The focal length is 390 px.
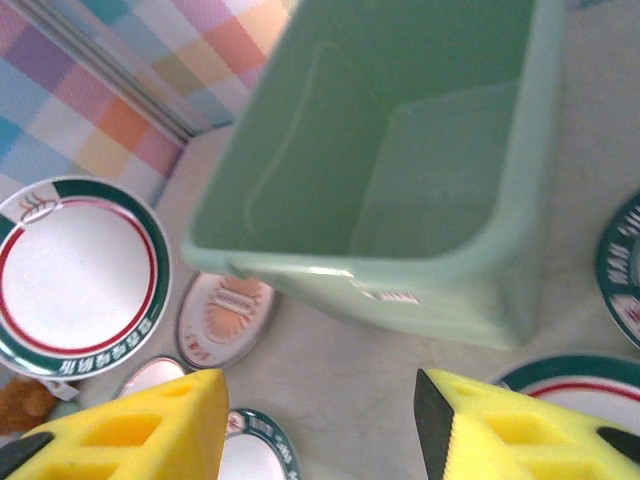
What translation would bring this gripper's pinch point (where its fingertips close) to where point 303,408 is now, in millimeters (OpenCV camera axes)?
(-13, 132, 299)

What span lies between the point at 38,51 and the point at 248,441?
2.518ft

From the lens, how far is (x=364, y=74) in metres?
0.477

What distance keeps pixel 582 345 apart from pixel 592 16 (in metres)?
0.374

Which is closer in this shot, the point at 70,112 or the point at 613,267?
the point at 613,267

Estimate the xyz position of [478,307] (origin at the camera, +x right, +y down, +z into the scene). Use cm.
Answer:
(9.1, 3.7, 21.9)

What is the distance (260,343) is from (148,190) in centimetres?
56.0

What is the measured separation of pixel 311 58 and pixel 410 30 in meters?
0.119

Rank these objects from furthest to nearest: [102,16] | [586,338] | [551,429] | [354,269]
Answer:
1. [102,16]
2. [586,338]
3. [354,269]
4. [551,429]

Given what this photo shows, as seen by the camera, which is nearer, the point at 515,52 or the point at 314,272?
the point at 314,272

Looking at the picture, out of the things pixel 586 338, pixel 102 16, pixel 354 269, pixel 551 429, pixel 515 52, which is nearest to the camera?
pixel 551 429

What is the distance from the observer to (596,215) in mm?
329

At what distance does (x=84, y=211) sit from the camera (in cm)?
36.5

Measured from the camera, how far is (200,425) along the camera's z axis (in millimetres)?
74

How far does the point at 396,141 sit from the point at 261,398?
0.348 m

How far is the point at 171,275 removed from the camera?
354 mm

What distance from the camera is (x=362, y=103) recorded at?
1.576ft

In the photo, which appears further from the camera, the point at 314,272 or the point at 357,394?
the point at 357,394

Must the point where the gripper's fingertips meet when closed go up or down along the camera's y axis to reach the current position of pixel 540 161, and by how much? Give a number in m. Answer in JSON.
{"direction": "up", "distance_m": 0.070}

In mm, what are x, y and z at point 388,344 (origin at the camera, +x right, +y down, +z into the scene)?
(70, 99, 376)

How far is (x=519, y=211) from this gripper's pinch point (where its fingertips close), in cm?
11.8

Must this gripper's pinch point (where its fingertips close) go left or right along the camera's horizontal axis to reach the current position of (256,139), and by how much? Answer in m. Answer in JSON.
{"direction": "left", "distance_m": 0.055}

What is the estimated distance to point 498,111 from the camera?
437mm

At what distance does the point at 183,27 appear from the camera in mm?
661

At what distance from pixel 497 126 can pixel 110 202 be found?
1.332 feet

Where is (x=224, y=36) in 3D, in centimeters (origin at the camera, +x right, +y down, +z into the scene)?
(-15.2, -34.2, 65.2)

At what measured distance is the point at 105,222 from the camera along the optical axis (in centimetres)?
36.8
